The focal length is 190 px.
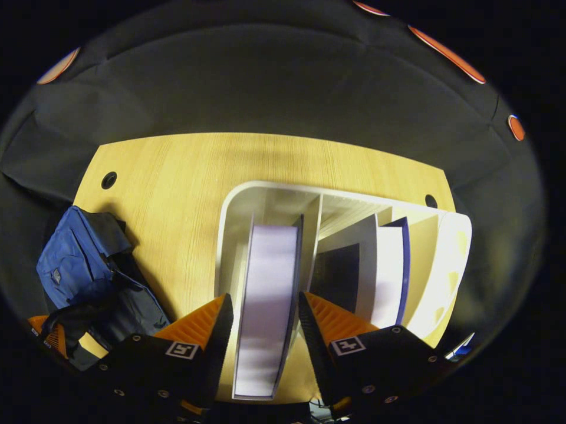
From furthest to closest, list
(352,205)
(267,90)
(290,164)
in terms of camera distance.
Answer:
(290,164), (267,90), (352,205)

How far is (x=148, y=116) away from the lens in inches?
10.75

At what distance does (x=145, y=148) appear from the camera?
359 mm

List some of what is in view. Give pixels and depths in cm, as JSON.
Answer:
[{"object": "white shelf", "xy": [233, 212], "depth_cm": 17.1}]

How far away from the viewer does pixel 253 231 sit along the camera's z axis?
11.3 centimetres

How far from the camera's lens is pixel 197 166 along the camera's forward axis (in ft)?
1.177

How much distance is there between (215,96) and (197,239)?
11.25 inches

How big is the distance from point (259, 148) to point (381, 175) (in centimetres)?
29.3

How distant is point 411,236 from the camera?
0.740ft

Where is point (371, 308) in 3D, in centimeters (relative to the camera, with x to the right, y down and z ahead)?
(6.2, 7.2, 10.2)

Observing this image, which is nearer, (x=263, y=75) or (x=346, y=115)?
(x=263, y=75)

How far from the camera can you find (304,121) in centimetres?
32.8

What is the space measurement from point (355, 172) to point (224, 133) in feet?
1.039

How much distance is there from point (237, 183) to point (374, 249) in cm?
29.7

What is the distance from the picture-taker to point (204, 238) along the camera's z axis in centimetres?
31.2

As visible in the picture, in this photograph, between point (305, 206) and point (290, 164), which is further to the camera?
point (290, 164)

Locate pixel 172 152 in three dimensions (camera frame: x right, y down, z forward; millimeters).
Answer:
(-249, -160, 363)

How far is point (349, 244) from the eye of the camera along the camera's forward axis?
0.510ft
